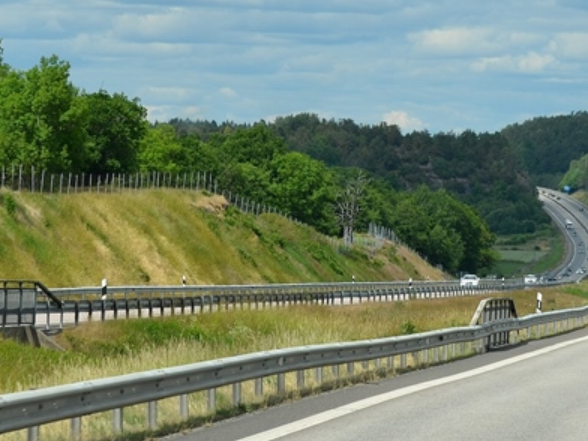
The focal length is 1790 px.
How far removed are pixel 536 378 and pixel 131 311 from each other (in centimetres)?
3313

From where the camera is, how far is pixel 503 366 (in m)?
31.5

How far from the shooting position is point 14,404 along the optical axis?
1452cm

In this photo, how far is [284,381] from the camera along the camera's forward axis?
23641 mm

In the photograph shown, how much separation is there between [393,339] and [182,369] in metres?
10.2

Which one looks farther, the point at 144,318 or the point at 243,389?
the point at 144,318

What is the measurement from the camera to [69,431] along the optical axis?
1695 cm

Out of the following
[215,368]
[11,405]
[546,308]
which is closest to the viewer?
[11,405]

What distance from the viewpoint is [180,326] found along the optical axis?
1782 inches

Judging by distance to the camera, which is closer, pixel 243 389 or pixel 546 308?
pixel 243 389

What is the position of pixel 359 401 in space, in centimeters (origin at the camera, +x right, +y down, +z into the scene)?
(81, 224, 2228)

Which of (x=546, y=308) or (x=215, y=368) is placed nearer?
(x=215, y=368)

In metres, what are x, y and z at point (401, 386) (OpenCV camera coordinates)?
(1.52, 2.35, 25.44)

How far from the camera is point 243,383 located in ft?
73.6

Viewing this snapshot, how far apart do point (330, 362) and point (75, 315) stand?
1027 inches

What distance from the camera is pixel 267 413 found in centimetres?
2043

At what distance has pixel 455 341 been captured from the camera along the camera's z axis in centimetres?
3368

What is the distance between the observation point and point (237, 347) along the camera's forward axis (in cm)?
3027

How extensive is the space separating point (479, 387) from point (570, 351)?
1324cm

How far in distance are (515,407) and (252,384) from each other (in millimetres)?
3678

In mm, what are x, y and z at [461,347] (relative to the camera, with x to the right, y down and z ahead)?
(3403, 2580, 36397)

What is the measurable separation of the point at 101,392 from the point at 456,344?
1986 cm

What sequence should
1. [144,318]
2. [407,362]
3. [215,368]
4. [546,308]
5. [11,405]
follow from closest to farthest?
1. [11,405]
2. [215,368]
3. [407,362]
4. [144,318]
5. [546,308]
